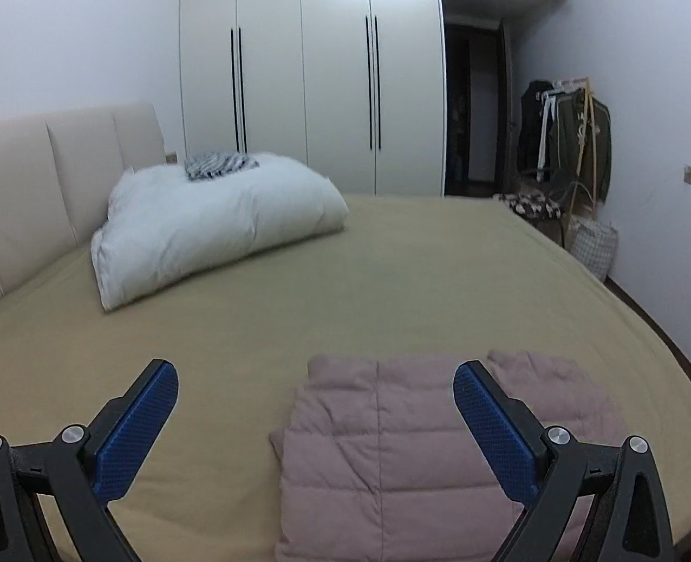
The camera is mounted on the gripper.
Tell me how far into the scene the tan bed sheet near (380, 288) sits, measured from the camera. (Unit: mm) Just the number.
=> 853
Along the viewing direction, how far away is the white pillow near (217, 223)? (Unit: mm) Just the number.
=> 871
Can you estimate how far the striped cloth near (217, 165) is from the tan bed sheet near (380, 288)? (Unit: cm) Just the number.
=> 73.5
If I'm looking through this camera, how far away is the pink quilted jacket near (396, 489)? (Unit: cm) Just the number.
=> 30.7
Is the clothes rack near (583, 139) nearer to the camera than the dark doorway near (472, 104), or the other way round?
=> clothes rack
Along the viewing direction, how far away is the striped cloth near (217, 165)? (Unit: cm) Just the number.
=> 108.5
